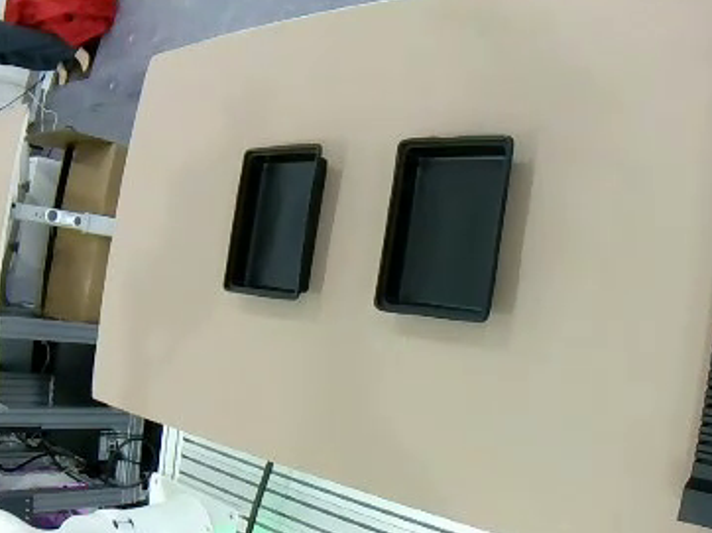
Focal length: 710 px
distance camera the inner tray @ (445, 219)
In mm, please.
746 mm or so.
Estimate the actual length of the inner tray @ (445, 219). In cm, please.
That's around 19.0 cm.
